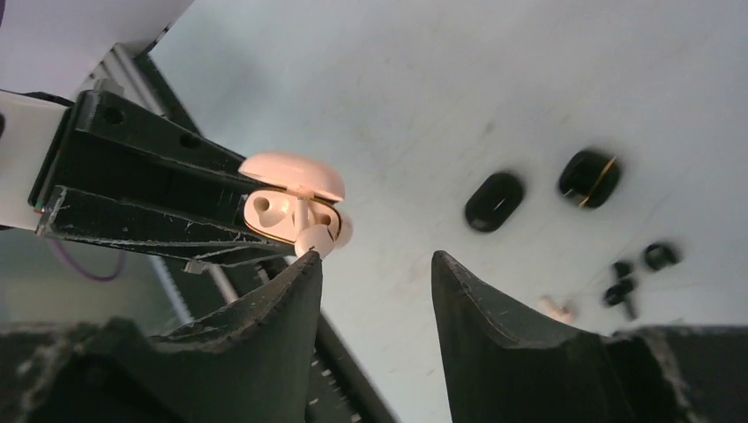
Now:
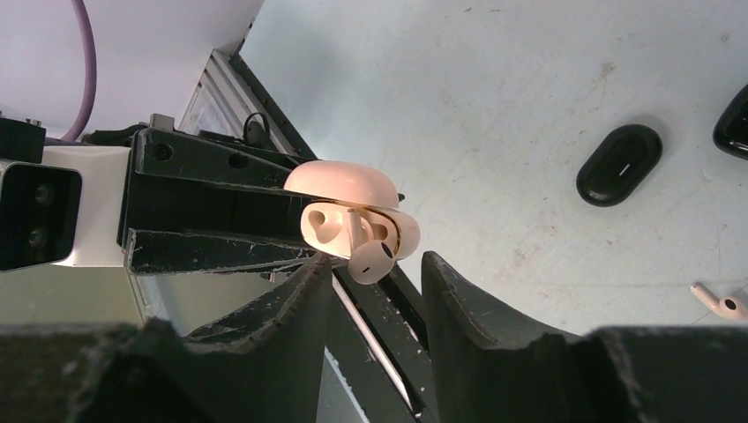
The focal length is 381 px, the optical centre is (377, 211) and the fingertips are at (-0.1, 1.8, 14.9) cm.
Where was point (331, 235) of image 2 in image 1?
[274, 221]
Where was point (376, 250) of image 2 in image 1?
[322, 233]
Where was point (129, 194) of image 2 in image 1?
[60, 151]
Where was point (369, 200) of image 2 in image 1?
[322, 190]
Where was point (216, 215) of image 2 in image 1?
[149, 192]
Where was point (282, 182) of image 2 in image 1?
[233, 167]
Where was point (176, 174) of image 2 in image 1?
[123, 141]
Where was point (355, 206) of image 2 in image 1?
[303, 196]
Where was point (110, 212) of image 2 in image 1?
[25, 169]
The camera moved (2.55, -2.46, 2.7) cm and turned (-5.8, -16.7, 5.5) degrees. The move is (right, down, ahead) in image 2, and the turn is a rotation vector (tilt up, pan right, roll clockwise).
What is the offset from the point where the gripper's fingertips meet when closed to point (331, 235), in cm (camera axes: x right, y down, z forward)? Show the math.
Same point in image 1: (274, 221)
Lens distortion: small
With the camera's turn undone = (274, 221) rotated by (5.8, 16.7, -5.5) degrees = (387, 187)
Disparity in x = 387 − 331 = 56 px
Pixels from centre = 387 − 377 = 10 px
Depth = (focal length × move right − pixels from centre × move ahead) / disparity = (381 × 2.55 − 10 × 2.7) / 56 = (971.55 − 27) / 56 = 944.55 / 56 = 16.9 cm
Right of the camera = (x − centre x) × depth / focal length = (331 − 377) × 16.9 / 381 = -2.0 cm
Down from the camera = (y − centre y) × depth / focal length = (235 − 211) × 16.9 / 381 = 1.1 cm
Offset = (right, down, depth) − fingertips = (-2.0, 1.1, 16.9) − (-0.1, 1.8, 14.9) = (-1.9, -0.7, 2.0) cm
Between the fingers? no
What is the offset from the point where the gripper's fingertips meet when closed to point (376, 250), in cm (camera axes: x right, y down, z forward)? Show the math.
Same point in image 1: (322, 233)
Lens distortion: small
With the camera's turn undone = (322, 233) rotated by (5.8, 16.7, -5.5) degrees = (434, 194)
Disparity in x = 434 − 376 = 58 px
Pixels from centre = 434 − 377 = 57 px
Depth = (focal length × move right − pixels from centre × move ahead) / disparity = (381 × 2.55 − 57 × 2.7) / 58 = (971.55 − 153.9) / 58 = 817.65 / 58 = 14.1 cm
Right of the camera = (x − centre x) × depth / focal length = (376 − 377) × 14.1 / 381 = 0.0 cm
Down from the camera = (y − centre y) × depth / focal length = (250 − 211) × 14.1 / 381 = 1.4 cm
Offset = (right, down, depth) − fingertips = (0.0, 1.4, 14.1) − (-0.1, 1.8, 14.9) = (0.1, -0.4, -0.8) cm
Between the fingers? yes
